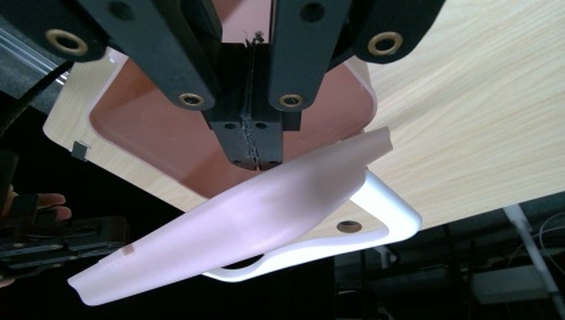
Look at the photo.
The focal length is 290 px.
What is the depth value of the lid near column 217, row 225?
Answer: 97 millimeters.
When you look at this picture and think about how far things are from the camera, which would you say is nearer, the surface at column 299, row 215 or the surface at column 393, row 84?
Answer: The surface at column 299, row 215.
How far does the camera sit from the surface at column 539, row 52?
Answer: 289 millimeters.
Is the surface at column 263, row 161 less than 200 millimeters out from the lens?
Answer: Yes.
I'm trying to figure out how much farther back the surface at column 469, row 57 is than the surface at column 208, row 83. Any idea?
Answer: 233 millimeters.
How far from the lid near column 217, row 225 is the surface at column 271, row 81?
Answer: 55 millimeters.
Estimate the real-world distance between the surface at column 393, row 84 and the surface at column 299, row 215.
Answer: 290 millimeters.
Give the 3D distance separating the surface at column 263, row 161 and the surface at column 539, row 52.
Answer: 341 millimeters.
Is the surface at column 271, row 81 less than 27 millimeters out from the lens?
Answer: No.
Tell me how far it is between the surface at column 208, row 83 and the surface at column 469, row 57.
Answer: 329 millimeters.
